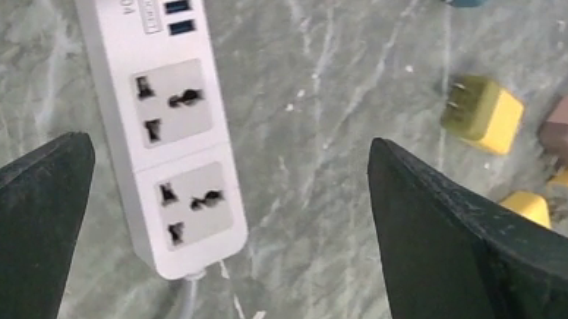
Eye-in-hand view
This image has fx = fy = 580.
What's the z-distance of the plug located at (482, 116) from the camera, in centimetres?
36.7

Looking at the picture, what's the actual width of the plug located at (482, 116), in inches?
2.0

